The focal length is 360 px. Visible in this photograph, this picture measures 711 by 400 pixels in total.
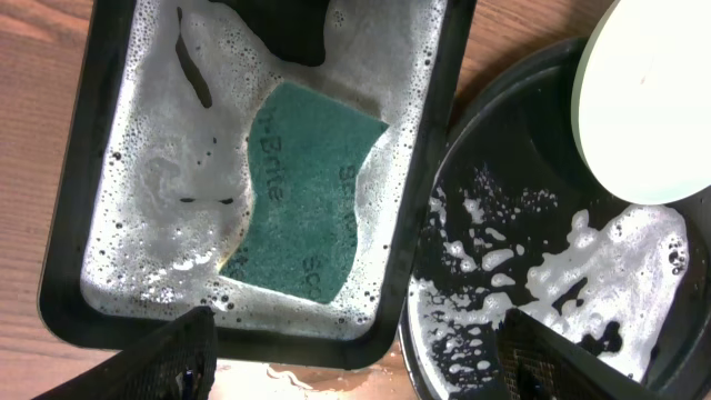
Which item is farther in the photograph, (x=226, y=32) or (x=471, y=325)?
(x=471, y=325)

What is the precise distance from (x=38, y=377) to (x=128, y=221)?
10.7 centimetres

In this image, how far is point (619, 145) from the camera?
0.287 meters

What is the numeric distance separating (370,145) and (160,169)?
0.121 m

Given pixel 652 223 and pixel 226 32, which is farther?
pixel 652 223

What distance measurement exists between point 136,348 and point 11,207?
19.6 centimetres

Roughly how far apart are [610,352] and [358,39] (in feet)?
1.099

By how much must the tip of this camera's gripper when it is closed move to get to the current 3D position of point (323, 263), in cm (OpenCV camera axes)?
(-1.9, 0.3, 11.8)

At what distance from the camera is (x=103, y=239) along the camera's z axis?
197 millimetres

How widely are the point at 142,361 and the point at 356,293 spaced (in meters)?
0.181

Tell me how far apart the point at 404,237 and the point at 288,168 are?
9.3 cm

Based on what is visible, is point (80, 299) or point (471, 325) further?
point (471, 325)

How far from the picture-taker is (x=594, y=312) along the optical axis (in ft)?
1.000

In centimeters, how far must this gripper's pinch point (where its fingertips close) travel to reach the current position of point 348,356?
15.6

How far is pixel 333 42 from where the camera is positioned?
0.219 meters

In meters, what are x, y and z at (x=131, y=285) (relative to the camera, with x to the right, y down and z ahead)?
(-0.129, 0.048, 0.204)

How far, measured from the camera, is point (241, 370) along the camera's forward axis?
23.8cm

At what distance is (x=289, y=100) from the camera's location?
0.658 ft

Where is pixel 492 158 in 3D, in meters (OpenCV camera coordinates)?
(0.099, -0.031, 0.264)

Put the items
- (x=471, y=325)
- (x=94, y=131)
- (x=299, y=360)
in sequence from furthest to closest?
1. (x=471, y=325)
2. (x=299, y=360)
3. (x=94, y=131)

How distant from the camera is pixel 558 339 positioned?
7.4 centimetres

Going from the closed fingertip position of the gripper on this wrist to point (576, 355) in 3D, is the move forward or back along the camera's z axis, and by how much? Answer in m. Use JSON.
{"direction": "back", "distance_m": 0.027}

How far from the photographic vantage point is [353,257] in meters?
0.223

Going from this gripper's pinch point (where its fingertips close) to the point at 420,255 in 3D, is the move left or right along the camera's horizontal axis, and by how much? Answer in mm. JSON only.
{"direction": "right", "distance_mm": 45}

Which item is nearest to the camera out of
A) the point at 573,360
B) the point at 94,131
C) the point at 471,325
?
the point at 573,360

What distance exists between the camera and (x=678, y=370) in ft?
1.108

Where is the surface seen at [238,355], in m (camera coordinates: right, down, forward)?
(-0.071, 0.092, 0.215)
